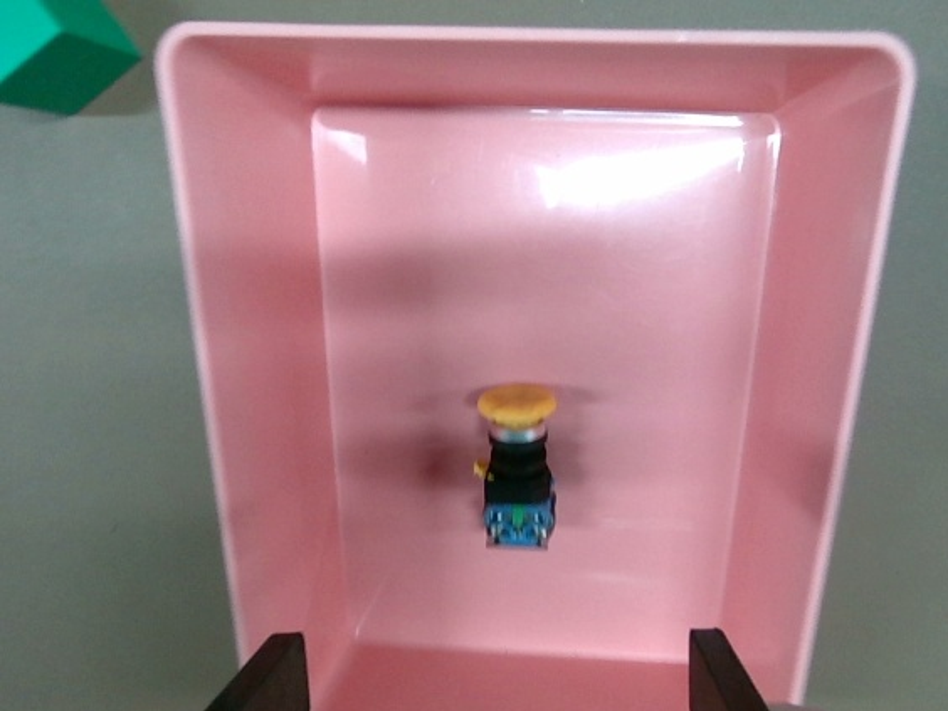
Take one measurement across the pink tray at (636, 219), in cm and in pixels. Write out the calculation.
True span ≈ 24.2 cm
Edges: (205, 411), (850, 421)
Span in pixels = √((850 - 205)² + (421 - 411)²) = 645 px
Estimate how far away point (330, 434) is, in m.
0.350
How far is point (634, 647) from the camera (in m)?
0.381
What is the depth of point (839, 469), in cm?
23.7
